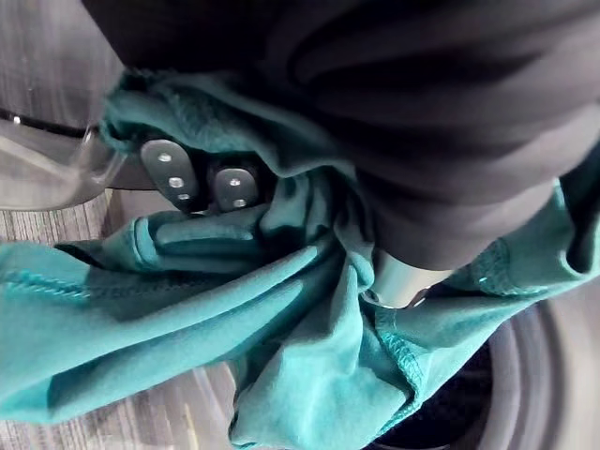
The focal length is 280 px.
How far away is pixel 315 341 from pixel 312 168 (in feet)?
0.16

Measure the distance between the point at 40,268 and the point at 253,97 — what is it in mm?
73

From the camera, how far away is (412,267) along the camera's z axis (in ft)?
0.22

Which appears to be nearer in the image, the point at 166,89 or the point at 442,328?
the point at 166,89

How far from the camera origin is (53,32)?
185mm

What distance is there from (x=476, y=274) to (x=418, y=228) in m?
0.04

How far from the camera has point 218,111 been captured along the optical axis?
0.07m

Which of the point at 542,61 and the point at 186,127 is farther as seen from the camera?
the point at 186,127

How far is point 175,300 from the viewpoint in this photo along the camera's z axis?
0.272 ft

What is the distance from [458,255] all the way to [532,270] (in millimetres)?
30

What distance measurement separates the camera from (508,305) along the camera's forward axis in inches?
3.40

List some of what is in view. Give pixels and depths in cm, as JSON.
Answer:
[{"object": "teal cloth", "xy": [282, 309], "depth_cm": 8.5}]

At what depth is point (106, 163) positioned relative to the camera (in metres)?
0.25

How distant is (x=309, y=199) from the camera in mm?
74

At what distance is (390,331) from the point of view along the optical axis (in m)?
0.10

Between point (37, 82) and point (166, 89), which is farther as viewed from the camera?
point (37, 82)

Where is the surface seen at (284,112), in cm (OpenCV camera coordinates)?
(-0.5, -2.9, 6.8)

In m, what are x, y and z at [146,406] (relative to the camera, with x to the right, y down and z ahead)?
(-0.309, 0.334, 0.549)
